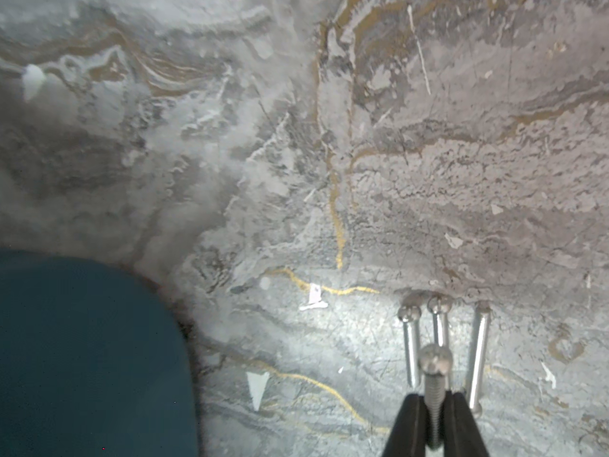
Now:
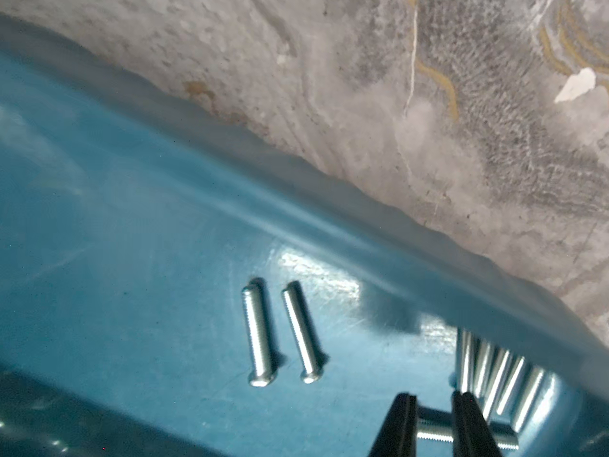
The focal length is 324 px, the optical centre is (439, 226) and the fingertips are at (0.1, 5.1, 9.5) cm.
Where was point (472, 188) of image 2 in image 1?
[13, 197]
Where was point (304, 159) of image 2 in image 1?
out of view
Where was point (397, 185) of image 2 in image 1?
out of view
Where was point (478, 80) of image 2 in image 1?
out of view
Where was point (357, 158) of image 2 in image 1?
out of view
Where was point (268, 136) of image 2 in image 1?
out of view
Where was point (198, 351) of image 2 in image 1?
out of view
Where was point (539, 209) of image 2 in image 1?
[73, 192]
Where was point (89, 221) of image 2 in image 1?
out of view
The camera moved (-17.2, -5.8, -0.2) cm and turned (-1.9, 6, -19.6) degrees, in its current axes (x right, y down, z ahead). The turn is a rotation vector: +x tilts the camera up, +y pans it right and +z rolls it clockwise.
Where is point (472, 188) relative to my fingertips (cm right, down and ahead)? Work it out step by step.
Match in image 1: (13, 197)
Lens distortion: small
Corrected for the turn = (13, 197) rotated by (1.9, -6, 19.6) degrees = (-56, 8)
Parallax in x = -56 - 472 = -528 px
Pixels from centre = -56 - 439 = -495 px
Depth = (focal length * move right - pixels from centre * move ahead) / parallax = (324 * (-17.2) - (-495) * (-0.2)) / (-528) = (-5572.8 - 99) / (-528) = -5671.8 / (-528) = 10.7 cm
Right of the camera = (x - centre x) * depth / focal length = (472 - 439) * 10.7 / 324 = 1.1 cm
Down from the camera = (y - centre y) * depth / focal length = (188 - 226) * 10.7 / 324 = -1.3 cm
From the fingertips = (right, down, depth) - fingertips = (1.1, -1.3, 10.7) - (0.1, 5.1, 9.5) = (1.0, -6.4, 1.2) cm
Is that point where the fingertips would close? no
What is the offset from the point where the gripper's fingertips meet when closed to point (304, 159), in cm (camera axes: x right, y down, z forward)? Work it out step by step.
Match in image 1: out of view, so can't triangulate
Depth ~ 10.5 cm
Right of the camera ~ -4.4 cm
Down from the camera ~ -2.0 cm
From the fingertips = (right, down, depth) - fingertips = (-4.4, -2.0, 10.5) - (0.1, 5.1, 9.5) = (-4.5, -7.1, 1.0) cm
Is that point where the fingertips would close? no
